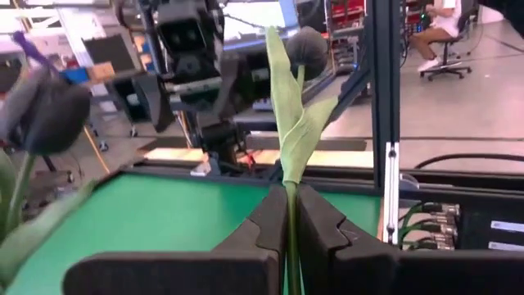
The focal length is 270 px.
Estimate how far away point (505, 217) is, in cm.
38.6
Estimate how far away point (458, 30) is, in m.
3.46
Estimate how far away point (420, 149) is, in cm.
215.2
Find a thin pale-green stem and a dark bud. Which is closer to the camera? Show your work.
Thin pale-green stem: at (293, 263), depth ≈ 8.7 cm
Dark bud: at (44, 111), depth ≈ 13.4 cm
Comparison: 8.7 < 13.4
Closer to the camera: thin pale-green stem
